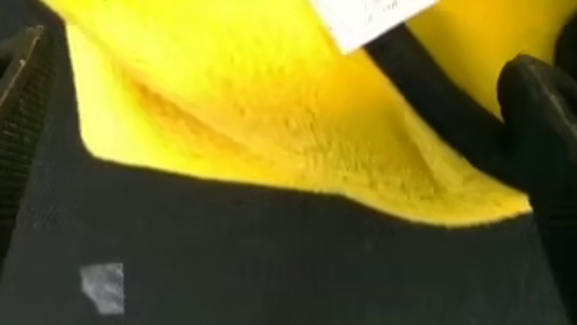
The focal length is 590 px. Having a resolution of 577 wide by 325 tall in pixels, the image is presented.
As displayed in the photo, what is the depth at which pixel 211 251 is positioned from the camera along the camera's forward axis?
0.221 meters

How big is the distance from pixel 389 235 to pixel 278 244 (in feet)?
0.131

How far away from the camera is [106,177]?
20.4cm

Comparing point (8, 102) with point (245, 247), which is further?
point (245, 247)

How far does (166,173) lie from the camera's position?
0.204 meters

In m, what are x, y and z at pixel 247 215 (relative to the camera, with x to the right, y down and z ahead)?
(-0.015, 0.019, 0.213)

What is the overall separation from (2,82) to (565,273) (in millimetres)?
100

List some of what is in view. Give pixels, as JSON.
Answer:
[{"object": "yellow towel", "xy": [193, 9]}]

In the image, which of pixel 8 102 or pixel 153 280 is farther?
pixel 153 280

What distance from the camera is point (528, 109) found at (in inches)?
4.38

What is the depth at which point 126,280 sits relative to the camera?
22.7 centimetres

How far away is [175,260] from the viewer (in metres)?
0.223

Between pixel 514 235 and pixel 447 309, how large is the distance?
40mm

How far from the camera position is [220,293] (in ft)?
0.758

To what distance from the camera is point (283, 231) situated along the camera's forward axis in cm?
21.7

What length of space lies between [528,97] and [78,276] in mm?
179

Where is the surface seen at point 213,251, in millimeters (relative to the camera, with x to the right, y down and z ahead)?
(-29, 33, 221)
